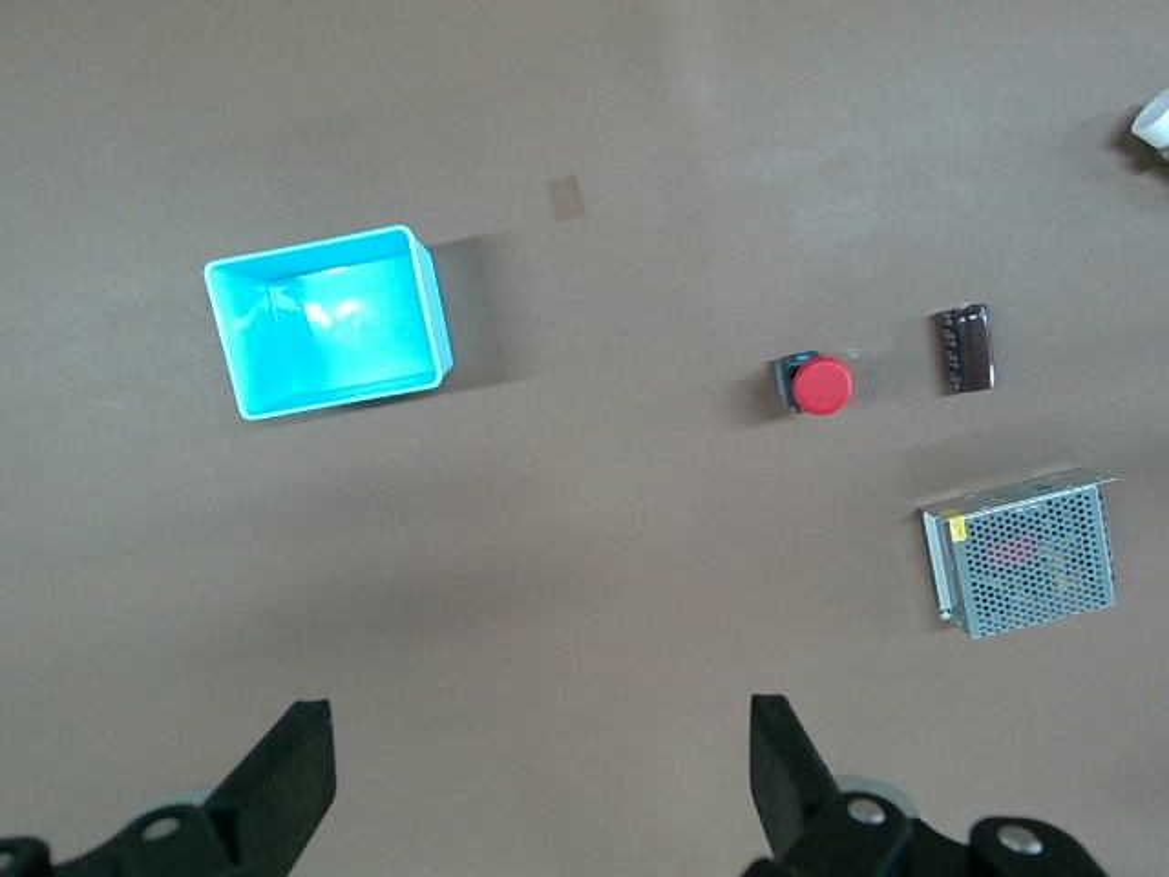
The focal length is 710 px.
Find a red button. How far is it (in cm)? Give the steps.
Pixel: (822, 384)
Endpoints: (793, 386), (852, 386)
Apparent span = 852 - 793 = 59 px
True span: about 3.9 cm
Depth = focal length * true span / apparent span = 710 * 3.9 / 59 = 46.9 cm
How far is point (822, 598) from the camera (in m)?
0.577
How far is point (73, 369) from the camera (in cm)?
55.9
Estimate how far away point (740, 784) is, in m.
0.608
